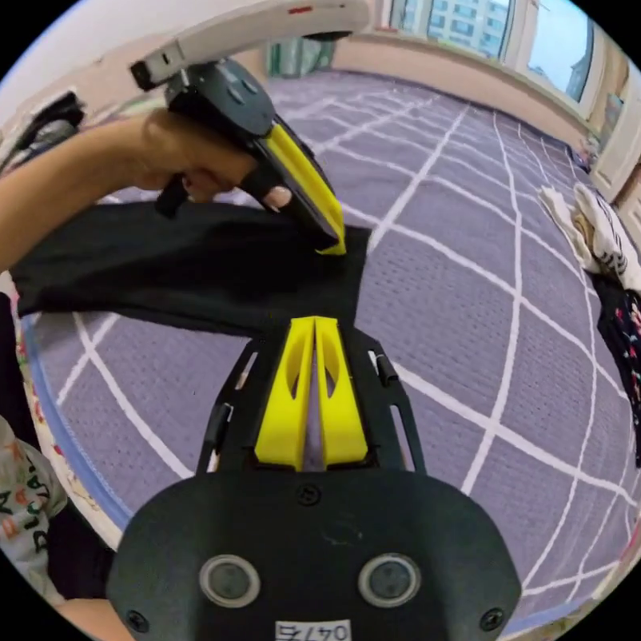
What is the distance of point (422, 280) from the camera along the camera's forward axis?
20.4 centimetres

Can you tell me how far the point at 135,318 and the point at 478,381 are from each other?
32.3 centimetres

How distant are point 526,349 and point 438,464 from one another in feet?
0.493

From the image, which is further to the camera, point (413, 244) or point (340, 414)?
point (413, 244)

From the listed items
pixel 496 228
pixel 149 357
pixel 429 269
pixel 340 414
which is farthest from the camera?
pixel 496 228

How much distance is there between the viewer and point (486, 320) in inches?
7.30

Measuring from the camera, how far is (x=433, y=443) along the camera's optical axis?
141mm

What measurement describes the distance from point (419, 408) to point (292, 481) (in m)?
0.136

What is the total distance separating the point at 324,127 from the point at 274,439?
555mm

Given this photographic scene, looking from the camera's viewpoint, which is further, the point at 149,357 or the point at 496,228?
the point at 496,228

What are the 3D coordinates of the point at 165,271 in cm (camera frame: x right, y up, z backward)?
(-16.1, 5.1, -20.0)

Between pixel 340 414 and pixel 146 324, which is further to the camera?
pixel 146 324

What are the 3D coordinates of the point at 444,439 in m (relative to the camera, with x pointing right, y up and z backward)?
(0.095, -0.090, -0.142)

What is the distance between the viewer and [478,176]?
1.049 feet

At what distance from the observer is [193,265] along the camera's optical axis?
204 millimetres

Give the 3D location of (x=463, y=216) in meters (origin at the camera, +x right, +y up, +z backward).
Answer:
(0.199, 0.145, -0.255)

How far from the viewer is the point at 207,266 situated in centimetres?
20.4

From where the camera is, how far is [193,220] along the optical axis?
0.762ft

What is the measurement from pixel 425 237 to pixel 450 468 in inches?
9.11

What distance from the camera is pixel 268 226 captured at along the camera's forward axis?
226 millimetres

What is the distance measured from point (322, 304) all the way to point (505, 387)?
183mm

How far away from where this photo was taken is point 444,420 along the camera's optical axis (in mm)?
148

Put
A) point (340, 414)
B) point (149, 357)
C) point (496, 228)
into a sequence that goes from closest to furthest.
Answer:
point (340, 414), point (149, 357), point (496, 228)
